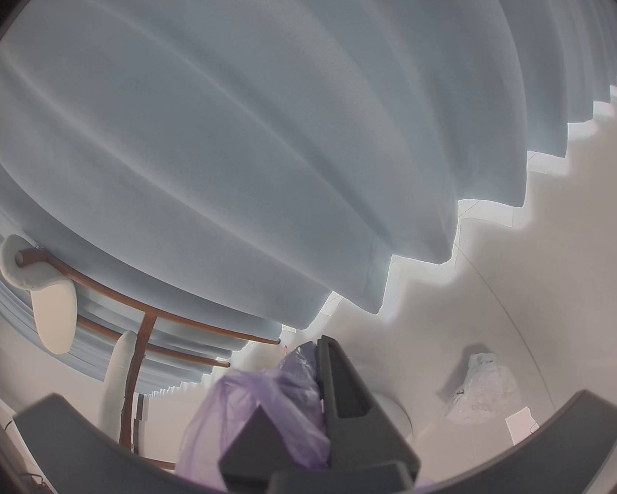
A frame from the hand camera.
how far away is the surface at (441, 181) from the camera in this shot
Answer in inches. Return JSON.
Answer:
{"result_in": 9}
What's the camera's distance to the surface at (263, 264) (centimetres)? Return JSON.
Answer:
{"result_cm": 38}
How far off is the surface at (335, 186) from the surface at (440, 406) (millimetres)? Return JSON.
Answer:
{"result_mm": 409}
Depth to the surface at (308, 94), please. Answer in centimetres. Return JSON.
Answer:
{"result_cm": 14}
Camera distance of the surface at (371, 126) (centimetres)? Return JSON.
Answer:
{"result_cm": 15}
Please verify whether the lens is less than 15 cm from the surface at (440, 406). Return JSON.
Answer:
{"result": false}
